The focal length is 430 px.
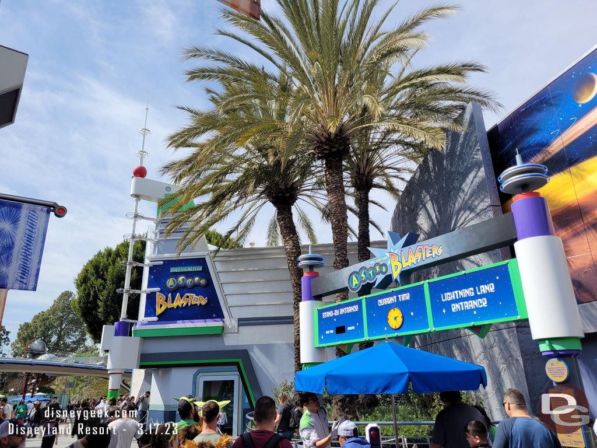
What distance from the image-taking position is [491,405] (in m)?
9.56

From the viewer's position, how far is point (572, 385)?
21.4ft

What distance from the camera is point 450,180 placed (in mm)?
11758

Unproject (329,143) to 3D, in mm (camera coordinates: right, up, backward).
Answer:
(919, 2424, -13008)

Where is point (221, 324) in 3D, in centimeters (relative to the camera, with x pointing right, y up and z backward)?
(-324, -420, -1819)

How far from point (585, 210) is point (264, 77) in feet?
30.3

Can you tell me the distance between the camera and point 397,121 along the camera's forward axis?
1140 centimetres

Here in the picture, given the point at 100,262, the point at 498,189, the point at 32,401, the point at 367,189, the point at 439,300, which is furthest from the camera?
the point at 100,262

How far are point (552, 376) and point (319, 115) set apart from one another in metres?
8.76

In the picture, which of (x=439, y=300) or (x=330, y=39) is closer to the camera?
(x=439, y=300)

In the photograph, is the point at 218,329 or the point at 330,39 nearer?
the point at 330,39

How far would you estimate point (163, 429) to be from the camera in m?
4.44

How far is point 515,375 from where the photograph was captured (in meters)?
8.86

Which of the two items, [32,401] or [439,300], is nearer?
[439,300]

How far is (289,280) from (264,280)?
1096 mm

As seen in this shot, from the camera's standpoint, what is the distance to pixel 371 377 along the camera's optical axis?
18.2 ft

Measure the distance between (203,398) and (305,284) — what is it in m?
9.43

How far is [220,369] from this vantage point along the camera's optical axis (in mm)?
18312

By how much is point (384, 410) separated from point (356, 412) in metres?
0.78

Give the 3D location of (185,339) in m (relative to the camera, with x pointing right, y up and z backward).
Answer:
(-4.86, -4.96, -18.67)

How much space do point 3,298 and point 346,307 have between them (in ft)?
23.1

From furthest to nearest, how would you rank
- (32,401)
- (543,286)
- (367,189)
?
1. (32,401)
2. (367,189)
3. (543,286)

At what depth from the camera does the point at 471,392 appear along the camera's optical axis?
34.4 feet
